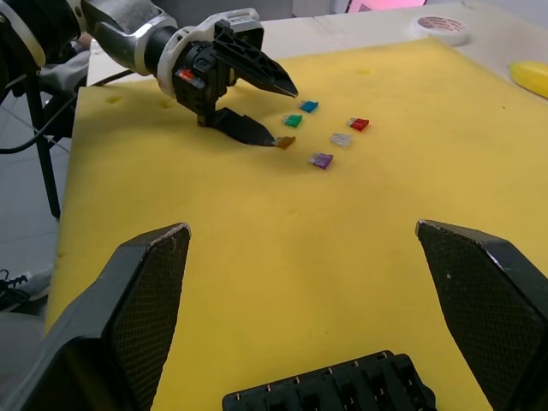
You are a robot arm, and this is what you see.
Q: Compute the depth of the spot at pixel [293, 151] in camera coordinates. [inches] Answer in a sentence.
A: The camera sees the spot at pixel [293, 151] at a depth of 12.2 inches.
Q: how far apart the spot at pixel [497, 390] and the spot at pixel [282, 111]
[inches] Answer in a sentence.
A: The distance separating the spot at pixel [497, 390] and the spot at pixel [282, 111] is roughly 12.7 inches.
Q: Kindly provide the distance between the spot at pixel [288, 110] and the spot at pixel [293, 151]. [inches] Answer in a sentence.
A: The distance of the spot at pixel [288, 110] from the spot at pixel [293, 151] is about 2.9 inches.
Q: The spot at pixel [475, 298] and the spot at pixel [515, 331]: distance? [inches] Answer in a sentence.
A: The 3D distance between the spot at pixel [475, 298] and the spot at pixel [515, 331] comes to 0.5 inches.
